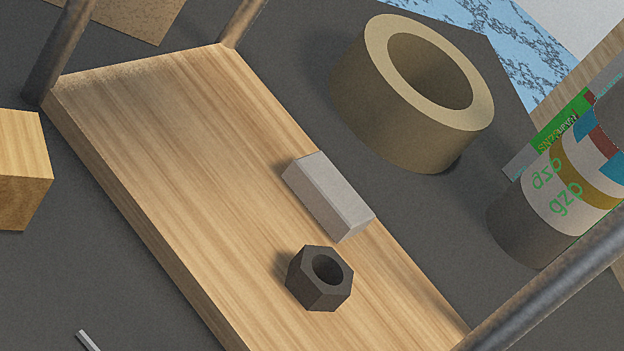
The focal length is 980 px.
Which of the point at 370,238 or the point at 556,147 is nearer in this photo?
the point at 370,238

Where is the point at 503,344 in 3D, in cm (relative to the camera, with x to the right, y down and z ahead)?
(7.7, 6.8, 39.3)

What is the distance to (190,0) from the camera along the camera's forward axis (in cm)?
68.6

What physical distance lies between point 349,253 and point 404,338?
0.060 meters

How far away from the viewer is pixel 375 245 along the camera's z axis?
59.5 cm

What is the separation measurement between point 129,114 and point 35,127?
0.090m

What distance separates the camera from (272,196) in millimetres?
573

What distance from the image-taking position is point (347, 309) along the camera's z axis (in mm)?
545

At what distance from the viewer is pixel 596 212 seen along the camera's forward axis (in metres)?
0.661

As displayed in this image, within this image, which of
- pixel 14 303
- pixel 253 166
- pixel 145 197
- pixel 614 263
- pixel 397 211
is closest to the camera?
pixel 14 303

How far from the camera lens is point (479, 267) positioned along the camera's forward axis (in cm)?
66.5

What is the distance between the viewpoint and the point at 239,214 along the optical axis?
1.798 feet

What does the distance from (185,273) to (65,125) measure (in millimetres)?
107

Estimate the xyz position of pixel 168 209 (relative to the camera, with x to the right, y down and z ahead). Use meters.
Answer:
(-0.076, 0.018, 0.520)

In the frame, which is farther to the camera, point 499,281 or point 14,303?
point 499,281

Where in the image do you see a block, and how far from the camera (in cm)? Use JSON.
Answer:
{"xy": [328, 196], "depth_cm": 57.2}

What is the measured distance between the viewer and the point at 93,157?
0.523m

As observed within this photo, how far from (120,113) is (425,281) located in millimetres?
210

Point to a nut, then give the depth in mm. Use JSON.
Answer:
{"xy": [324, 269], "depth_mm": 545}
